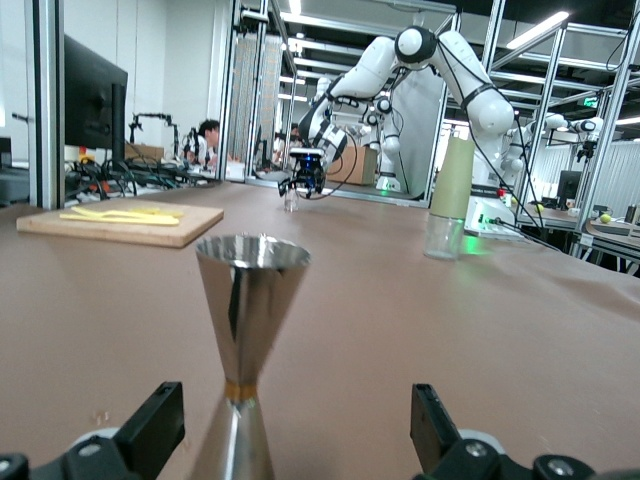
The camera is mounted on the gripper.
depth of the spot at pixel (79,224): 0.584 m
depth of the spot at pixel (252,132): 2.464 m
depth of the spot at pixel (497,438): 0.238 m
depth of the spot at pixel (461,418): 0.255 m
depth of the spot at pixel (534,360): 0.357 m
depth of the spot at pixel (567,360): 0.366 m
